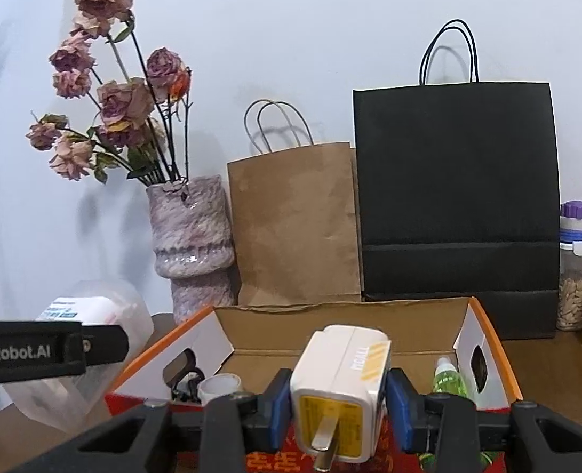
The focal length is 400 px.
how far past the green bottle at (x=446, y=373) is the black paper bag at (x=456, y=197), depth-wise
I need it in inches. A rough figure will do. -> Behind the green bottle at (x=446, y=373), at a greater camera distance, sits the black paper bag at (x=456, y=197), by 5 inches.
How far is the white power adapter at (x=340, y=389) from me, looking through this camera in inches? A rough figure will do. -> Measured from the camera, the white power adapter at (x=340, y=389) is 5 inches away.
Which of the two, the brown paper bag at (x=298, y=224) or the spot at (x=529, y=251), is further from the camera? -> Between the brown paper bag at (x=298, y=224) and the spot at (x=529, y=251), the greater distance from the camera belongs to the brown paper bag at (x=298, y=224).
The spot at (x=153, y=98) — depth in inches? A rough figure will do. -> The distance from the camera to the spot at (x=153, y=98) is 21 inches.
